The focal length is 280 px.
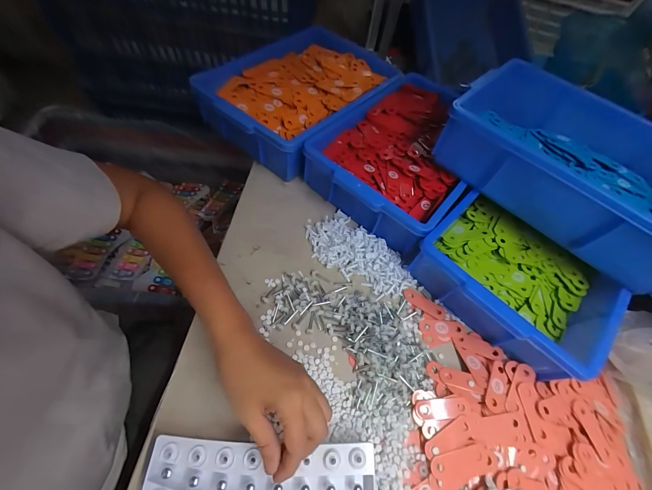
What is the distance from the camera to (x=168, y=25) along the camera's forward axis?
2.591ft

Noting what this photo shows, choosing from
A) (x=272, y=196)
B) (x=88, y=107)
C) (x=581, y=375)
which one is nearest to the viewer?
(x=581, y=375)

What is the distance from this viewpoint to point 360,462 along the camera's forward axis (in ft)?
0.975

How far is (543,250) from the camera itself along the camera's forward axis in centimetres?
45.5

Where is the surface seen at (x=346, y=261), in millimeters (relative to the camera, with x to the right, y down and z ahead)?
(33, 26, 454)

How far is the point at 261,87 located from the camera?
541mm

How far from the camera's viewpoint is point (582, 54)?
29.54 inches

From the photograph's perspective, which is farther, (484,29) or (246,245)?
(484,29)

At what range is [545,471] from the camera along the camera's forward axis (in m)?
0.339

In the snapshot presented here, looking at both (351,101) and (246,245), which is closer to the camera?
(246,245)

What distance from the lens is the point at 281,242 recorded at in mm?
466

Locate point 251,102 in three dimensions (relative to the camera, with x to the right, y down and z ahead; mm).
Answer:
(-141, -269, 533)

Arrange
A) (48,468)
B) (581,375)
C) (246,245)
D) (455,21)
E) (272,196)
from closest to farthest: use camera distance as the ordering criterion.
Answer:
(48,468) < (581,375) < (246,245) < (272,196) < (455,21)

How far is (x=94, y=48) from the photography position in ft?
2.951

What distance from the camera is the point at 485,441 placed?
0.341 metres

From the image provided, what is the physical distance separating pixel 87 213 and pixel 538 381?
0.566 m

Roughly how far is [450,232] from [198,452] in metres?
0.446

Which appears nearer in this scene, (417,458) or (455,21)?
(417,458)

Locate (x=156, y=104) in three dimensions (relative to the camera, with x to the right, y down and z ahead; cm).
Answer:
(-59.5, -49.3, 99.1)

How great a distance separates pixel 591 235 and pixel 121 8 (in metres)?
1.194

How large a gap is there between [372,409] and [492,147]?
14.67 inches

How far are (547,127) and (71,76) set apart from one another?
55.89 inches

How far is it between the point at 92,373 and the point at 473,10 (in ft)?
3.817
